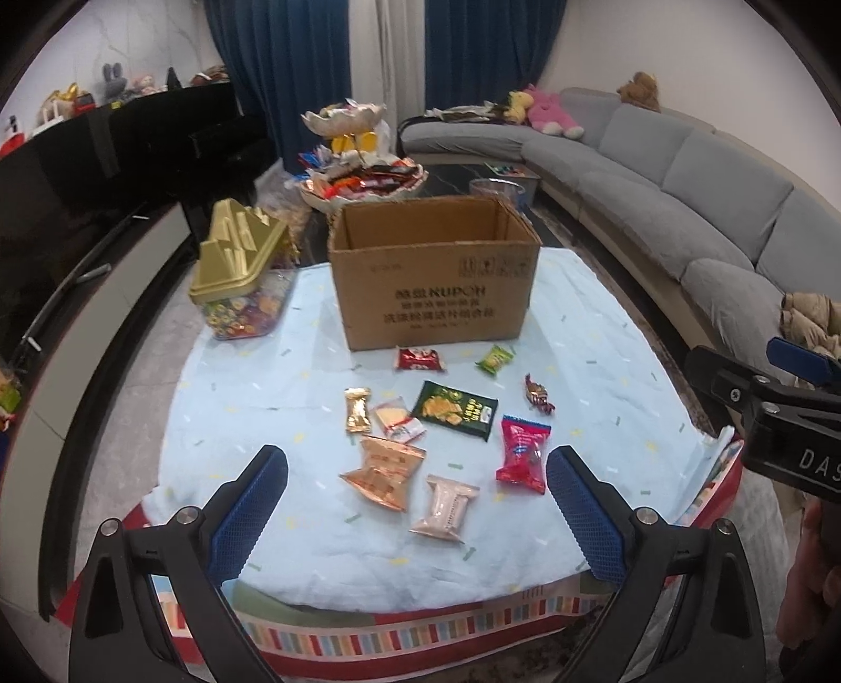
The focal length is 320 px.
(1) Which one is the better candidate to cover up the other by being placed over it, the brown cardboard box located at (439, 269) or the dark green packet located at (445, 406)?
A) the brown cardboard box
B) the dark green packet
Solution: A)
(2) Select true or false: the brown cardboard box located at (439, 269) would be the shorter one if set beside the dark green packet located at (445, 406).
A) false
B) true
Solution: A)
